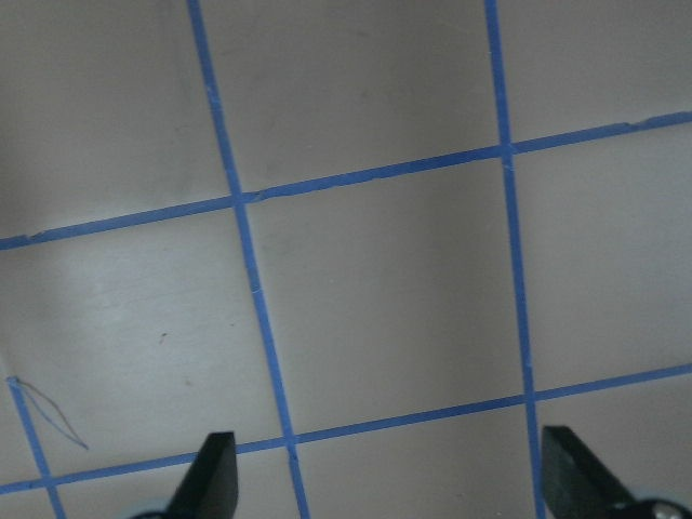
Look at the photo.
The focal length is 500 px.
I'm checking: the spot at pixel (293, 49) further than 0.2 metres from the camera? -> yes
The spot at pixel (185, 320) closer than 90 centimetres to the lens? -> yes
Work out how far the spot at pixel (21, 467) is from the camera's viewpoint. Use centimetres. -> ~49.9 centimetres
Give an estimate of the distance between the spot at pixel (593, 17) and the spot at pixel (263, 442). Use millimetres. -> ~487 millimetres
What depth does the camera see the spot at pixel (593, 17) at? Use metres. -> ~0.418 metres
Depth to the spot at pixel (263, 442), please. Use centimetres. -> ~49.9 centimetres
